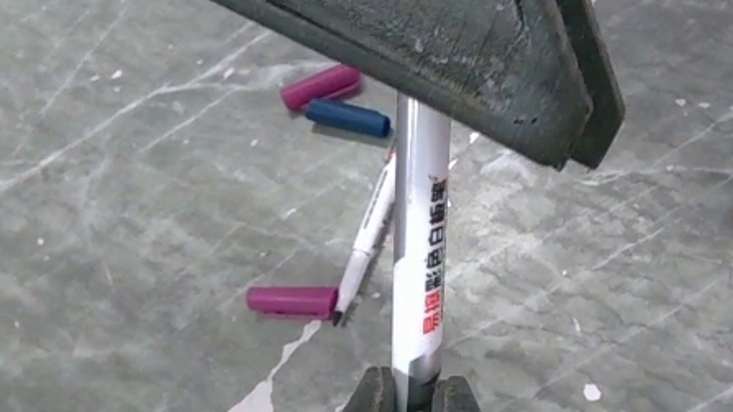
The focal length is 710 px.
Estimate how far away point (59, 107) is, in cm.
39.1
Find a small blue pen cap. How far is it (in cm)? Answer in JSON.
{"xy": [350, 117], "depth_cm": 35.0}
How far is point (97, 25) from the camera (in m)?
0.408
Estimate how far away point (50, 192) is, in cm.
37.3
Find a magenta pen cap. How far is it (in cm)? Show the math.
Location: (277, 301)
Endpoints: (246, 303), (335, 303)
Span in pixels = 335 − 246 = 89 px
True span ≈ 4.2 cm
Depth = focal length × true span / span in pixels = 710 × 4.2 / 89 = 33.5 cm
